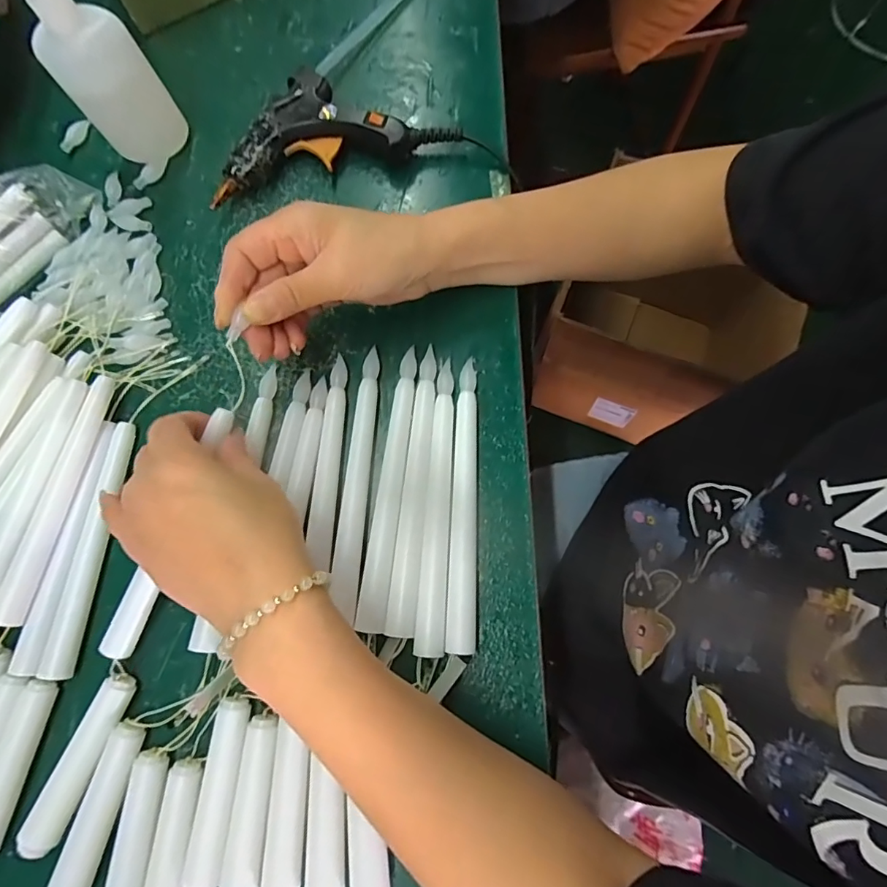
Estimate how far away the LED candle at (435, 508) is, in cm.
29.1
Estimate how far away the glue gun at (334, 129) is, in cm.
35.8
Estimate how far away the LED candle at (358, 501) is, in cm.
30.0
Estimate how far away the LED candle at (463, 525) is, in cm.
29.1
